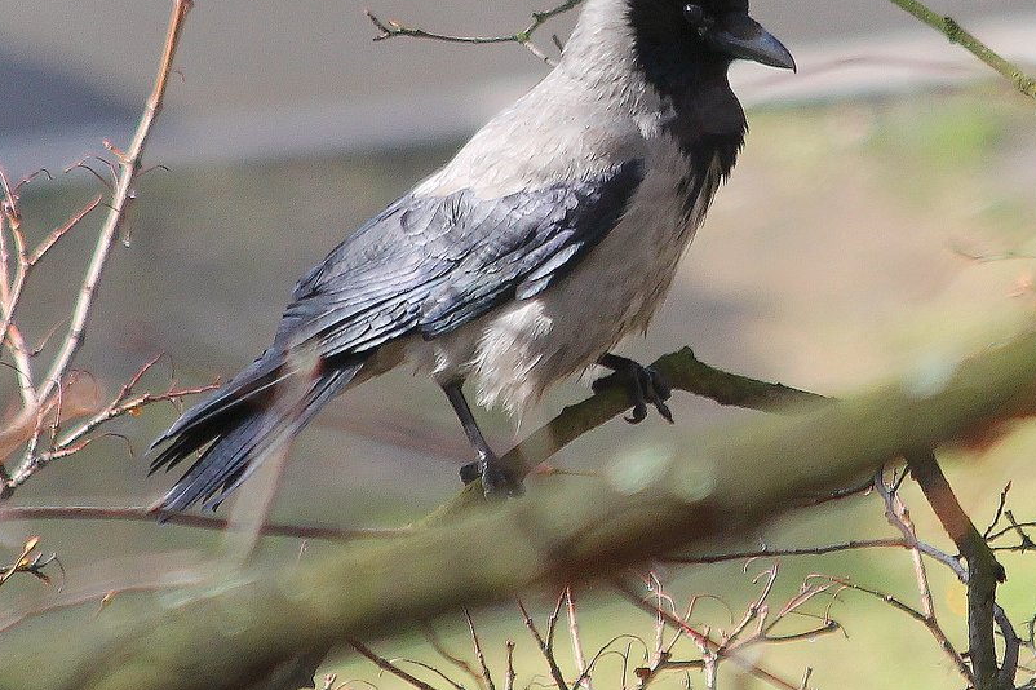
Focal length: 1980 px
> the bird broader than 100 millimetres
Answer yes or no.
Yes.
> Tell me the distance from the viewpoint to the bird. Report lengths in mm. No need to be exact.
About 1036 millimetres.
